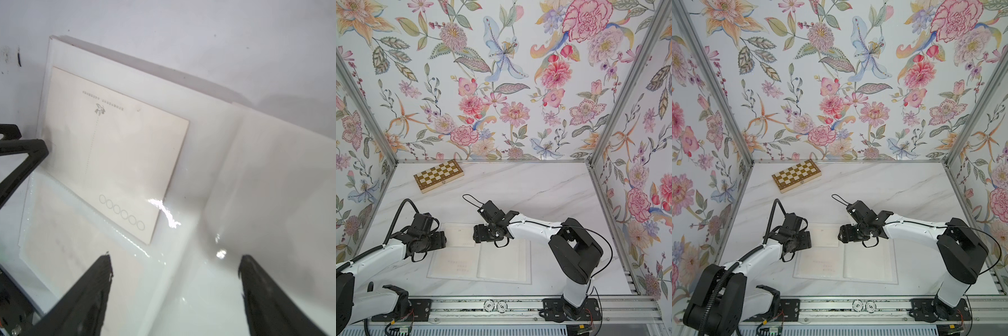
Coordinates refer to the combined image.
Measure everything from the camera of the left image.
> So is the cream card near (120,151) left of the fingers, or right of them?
Left
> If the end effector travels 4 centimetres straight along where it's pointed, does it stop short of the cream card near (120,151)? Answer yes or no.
Yes
